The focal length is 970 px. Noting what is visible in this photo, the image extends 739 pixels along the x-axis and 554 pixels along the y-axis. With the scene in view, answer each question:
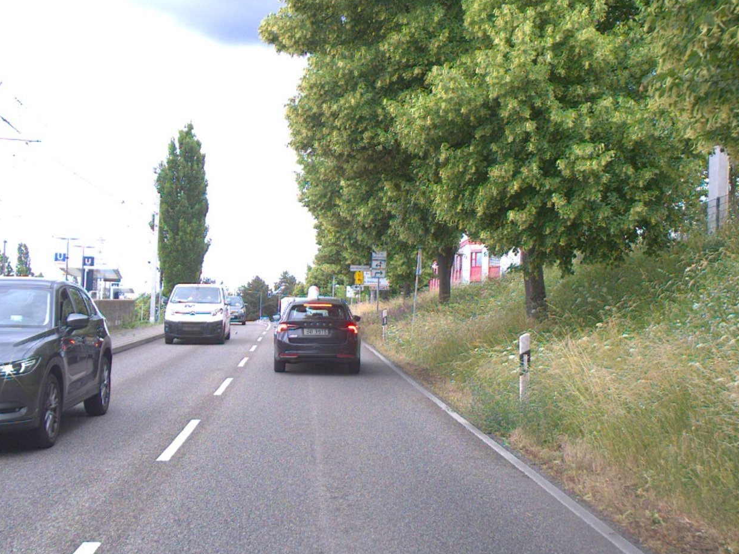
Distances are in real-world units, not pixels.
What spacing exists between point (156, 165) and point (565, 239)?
5120 centimetres

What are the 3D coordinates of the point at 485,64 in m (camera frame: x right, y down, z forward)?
(1.81, -3.16, 15.27)

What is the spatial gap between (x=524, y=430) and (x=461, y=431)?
2.52 feet

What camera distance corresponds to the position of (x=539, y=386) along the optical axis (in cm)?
1057

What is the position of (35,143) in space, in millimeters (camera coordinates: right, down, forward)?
(-9678, -3703, 27822)

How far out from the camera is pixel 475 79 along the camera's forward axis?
1633 centimetres

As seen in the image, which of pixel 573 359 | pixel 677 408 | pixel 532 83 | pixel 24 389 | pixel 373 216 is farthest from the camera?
pixel 373 216

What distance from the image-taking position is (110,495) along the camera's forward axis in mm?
7405

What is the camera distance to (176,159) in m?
62.8

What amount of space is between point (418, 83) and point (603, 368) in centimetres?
922

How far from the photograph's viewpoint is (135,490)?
7555mm

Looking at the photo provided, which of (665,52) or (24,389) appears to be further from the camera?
(24,389)

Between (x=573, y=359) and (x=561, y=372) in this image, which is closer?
(x=561, y=372)

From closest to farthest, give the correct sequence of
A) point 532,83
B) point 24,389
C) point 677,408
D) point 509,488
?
point 509,488, point 677,408, point 24,389, point 532,83

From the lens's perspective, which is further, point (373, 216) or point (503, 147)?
point (373, 216)

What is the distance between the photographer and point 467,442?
10438 mm

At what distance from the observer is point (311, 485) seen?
8.02 meters

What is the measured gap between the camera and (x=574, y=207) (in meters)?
14.7

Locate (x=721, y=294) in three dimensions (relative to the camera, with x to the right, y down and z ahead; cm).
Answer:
(485, 24, 1357)

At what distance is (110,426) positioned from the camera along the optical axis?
11.3 metres

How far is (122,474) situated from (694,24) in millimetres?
5622

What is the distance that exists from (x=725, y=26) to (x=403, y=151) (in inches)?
502

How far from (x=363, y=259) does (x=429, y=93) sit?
1222 inches
